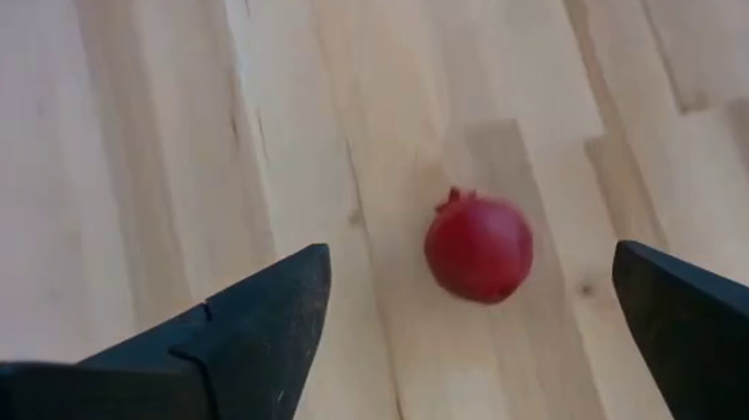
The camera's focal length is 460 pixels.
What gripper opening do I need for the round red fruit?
4.7 centimeters

